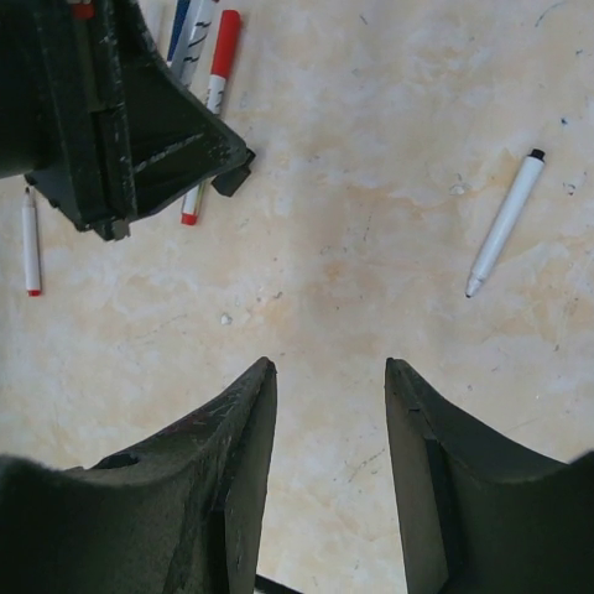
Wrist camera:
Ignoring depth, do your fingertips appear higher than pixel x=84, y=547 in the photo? yes
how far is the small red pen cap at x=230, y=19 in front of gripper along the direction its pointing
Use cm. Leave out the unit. 25.8
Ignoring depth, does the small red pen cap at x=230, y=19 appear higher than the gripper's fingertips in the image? yes
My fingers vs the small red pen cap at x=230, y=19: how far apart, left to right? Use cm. left 6.9
